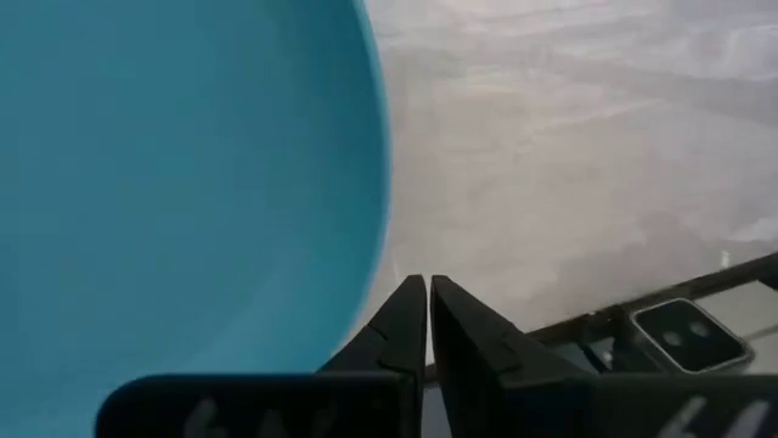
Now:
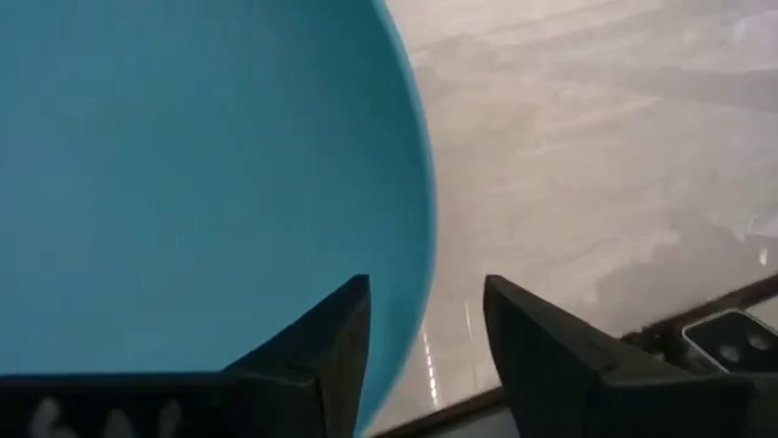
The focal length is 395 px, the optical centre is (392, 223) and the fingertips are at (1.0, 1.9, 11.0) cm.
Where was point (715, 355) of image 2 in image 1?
[658, 340]
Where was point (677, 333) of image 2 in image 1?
[627, 318]
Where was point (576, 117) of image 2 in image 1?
[564, 112]
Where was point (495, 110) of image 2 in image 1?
[483, 100]
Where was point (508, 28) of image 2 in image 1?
[503, 19]
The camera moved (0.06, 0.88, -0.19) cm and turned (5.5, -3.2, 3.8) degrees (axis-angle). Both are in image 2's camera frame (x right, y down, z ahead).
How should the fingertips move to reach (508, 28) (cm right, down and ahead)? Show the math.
Same point in image 1: (503, 19)
Lens distortion: small
With the camera's turn undone = (503, 19) rotated by (-5.5, 3.2, -3.8) degrees = (509, 55)
Disparity in y = 55 - 28 = 27 px
Pixels from centre = 55 - 223 = -168 px
Depth = (focal length · move down - pixels from centre · move ahead) / disparity = (395 · 0.88 - (-168) · (-0.19)) / 27 = (347.6 - 31.92) / 27 = 315.68 / 27 = 11.7 cm
Right of the camera = (x - centre x) · depth / focal length = (508 - 392) · 11.7 / 395 = 3.4 cm
Down from the camera = (y - centre y) · depth / focal length = (28 - 223) · 11.7 / 395 = -5.8 cm
From the fingertips = (right, down, depth) - fingertips = (3.4, -5.8, 11.7) - (1.0, 1.9, 11.0) = (2.4, -7.7, 0.7) cm
Would closing now pinch that exact spot? no
